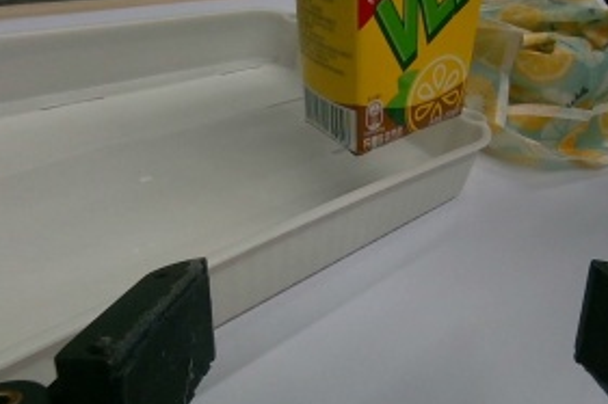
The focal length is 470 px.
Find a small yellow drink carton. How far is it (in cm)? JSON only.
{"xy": [384, 44], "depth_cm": 18.5}
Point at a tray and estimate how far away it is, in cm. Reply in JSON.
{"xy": [111, 152], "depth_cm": 25.6}
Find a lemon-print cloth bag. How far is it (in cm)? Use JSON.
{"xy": [565, 83], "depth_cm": 31.0}
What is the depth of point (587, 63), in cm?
31.6
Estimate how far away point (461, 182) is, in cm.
26.3
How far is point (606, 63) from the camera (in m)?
0.327
